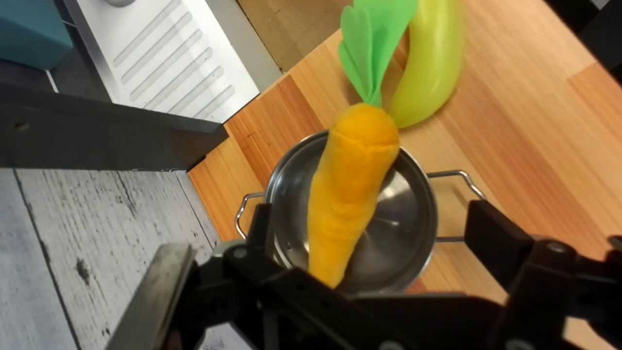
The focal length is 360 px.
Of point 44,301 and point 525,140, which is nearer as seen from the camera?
point 44,301

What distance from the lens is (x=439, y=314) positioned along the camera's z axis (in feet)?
0.28

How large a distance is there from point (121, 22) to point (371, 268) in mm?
295

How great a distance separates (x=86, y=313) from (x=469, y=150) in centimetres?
21.6

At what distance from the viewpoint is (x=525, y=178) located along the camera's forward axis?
0.20 metres

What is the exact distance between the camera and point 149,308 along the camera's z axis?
0.274 feet

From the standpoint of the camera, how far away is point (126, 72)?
0.31 meters

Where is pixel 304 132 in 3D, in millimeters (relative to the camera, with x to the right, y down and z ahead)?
(-4, -30, 248)

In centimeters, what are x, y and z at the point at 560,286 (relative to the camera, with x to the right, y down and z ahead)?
(6.0, 2.7, 8.6)

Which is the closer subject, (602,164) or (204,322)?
(204,322)

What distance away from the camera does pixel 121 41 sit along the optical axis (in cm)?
31.2

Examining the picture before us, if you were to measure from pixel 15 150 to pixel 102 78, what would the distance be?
18.3 cm

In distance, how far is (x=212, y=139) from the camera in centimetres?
25.9

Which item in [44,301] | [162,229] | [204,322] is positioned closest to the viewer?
[204,322]

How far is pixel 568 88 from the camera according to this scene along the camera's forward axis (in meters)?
0.20

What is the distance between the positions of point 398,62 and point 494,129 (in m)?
0.07

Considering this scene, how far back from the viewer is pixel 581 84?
0.19 m

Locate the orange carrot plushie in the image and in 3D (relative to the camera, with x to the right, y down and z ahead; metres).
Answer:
(350,184), at (0.020, 0.005, 0.176)

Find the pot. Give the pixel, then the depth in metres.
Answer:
(408, 228), 0.210 metres
